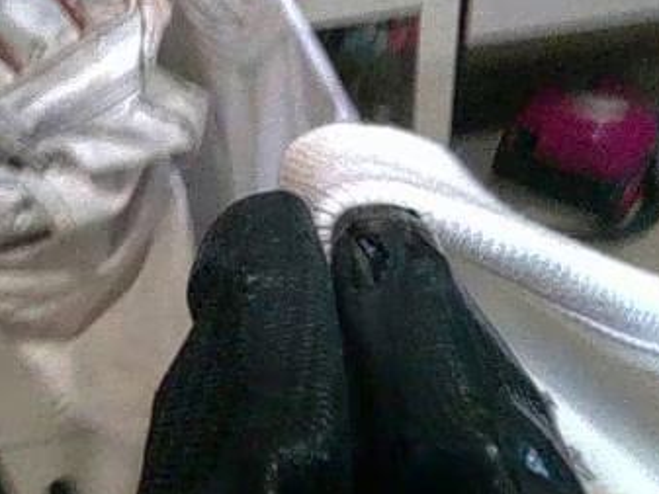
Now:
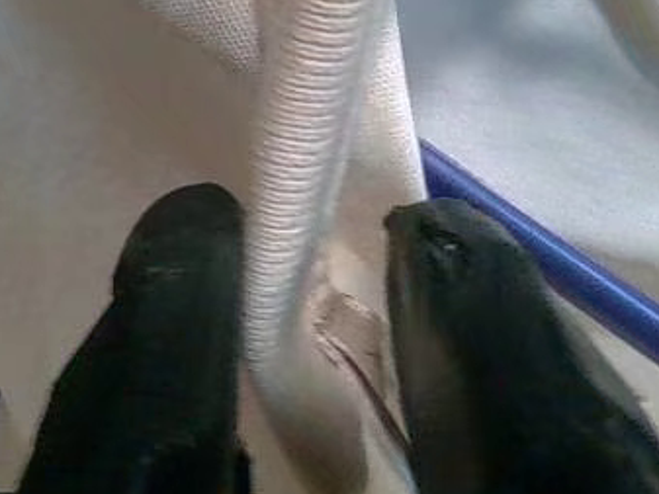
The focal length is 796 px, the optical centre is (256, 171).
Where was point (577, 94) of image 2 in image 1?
hidden
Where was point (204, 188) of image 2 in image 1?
on the gripper
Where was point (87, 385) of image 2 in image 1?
on the gripper
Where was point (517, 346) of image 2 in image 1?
on the gripper
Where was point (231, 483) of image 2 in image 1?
on the gripper
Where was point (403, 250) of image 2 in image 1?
on the gripper
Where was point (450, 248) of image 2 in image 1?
on the gripper
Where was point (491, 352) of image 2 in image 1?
on the gripper
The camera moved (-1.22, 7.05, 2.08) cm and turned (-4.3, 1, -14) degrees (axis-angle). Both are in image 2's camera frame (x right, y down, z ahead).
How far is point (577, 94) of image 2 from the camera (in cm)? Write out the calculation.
In image 1: hidden, so can't triangulate
Depth by eye ≈ 13.2 cm
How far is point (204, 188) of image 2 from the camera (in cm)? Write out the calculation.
In image 1: it moves with the camera, so can't triangulate
Depth by eye ≈ 9.0 cm
